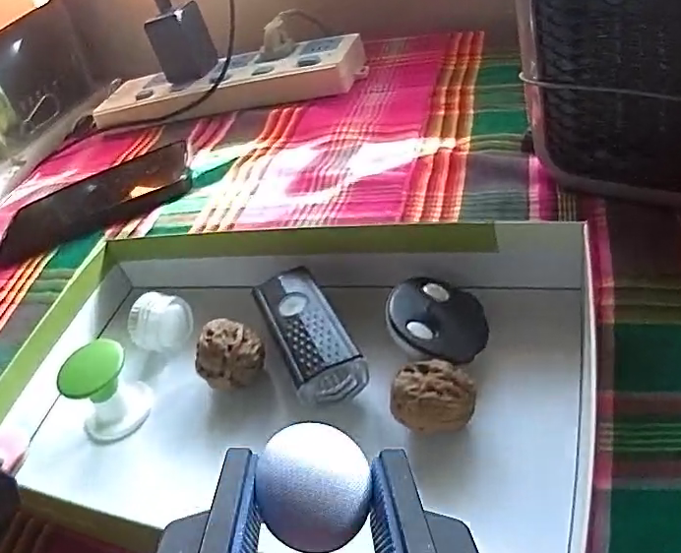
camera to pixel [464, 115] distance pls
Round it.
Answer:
39 cm
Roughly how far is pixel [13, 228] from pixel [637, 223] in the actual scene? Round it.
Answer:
43 cm
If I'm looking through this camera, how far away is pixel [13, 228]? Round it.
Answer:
42 cm
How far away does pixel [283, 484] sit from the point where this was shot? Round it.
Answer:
11 cm
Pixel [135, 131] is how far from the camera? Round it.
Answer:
53 cm
